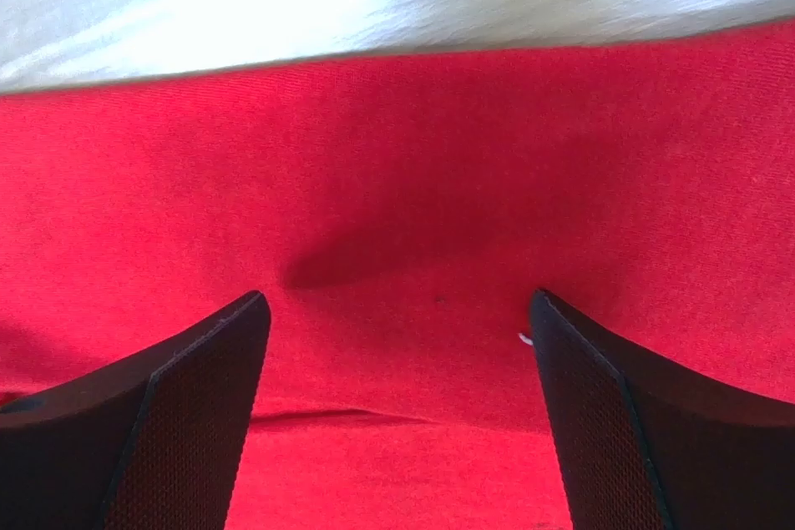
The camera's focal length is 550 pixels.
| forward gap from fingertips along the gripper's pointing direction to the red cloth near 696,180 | 0.3 in |
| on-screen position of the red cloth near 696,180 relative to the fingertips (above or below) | above |
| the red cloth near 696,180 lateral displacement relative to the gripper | 2.7 in to the right |
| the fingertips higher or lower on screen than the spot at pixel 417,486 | higher |
